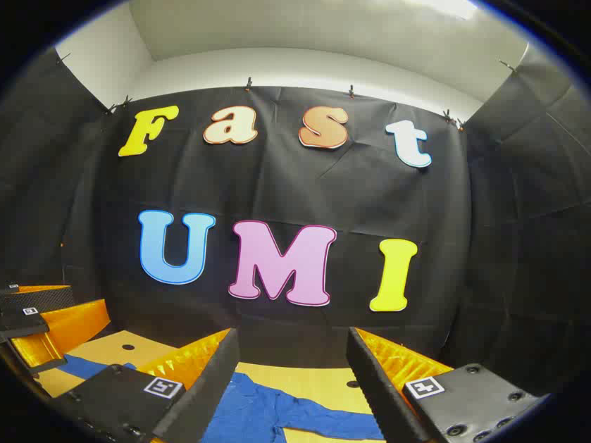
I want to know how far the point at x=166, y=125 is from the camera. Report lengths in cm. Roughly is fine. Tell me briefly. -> The point at x=166, y=125 appears at a camera distance of 86 cm.
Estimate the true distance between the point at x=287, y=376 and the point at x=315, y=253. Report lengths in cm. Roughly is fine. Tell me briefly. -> Taking depth into account, the point at x=287, y=376 and the point at x=315, y=253 are 52 cm apart.
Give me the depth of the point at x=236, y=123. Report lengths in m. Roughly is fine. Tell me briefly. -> The camera sees the point at x=236, y=123 at a depth of 0.86 m.
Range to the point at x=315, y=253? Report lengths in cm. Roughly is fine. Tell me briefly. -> The camera is separated from the point at x=315, y=253 by 75 cm.
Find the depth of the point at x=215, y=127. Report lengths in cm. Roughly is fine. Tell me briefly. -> Measured from the camera, the point at x=215, y=127 is 86 cm away.
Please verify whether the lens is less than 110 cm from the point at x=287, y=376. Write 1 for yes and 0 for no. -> 1
